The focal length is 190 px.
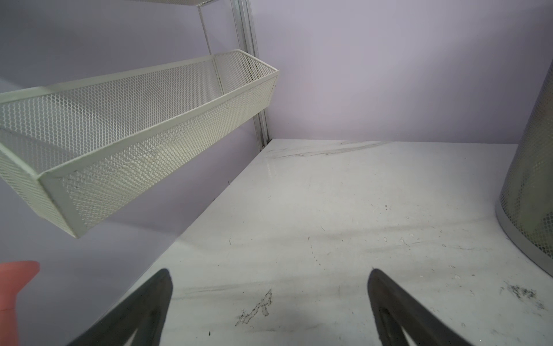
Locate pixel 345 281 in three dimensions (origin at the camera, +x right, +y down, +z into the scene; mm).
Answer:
(83, 116, 217)

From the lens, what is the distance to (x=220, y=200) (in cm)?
38.7

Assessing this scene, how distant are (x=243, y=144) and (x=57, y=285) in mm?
395

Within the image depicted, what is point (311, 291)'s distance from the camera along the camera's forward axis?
21.5 cm

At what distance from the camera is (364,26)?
0.395 m

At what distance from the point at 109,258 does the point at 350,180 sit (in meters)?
0.395

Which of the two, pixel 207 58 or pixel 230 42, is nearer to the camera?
pixel 207 58

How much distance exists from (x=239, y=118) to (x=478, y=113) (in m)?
0.465

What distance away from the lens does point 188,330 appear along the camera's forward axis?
0.676 ft

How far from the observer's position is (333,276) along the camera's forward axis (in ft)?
0.733

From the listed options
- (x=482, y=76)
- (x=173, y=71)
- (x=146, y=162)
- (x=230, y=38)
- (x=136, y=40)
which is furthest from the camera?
(x=230, y=38)

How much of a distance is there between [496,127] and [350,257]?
1.351ft

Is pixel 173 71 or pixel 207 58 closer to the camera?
pixel 173 71

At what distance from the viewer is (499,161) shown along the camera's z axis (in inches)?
12.93

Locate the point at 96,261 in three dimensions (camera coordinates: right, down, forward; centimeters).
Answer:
(-23.0, 11.2, 25.5)

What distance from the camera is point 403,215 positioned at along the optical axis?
0.901ft

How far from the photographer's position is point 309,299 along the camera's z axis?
209 mm

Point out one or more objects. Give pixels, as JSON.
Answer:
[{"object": "bin", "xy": [532, 179]}]
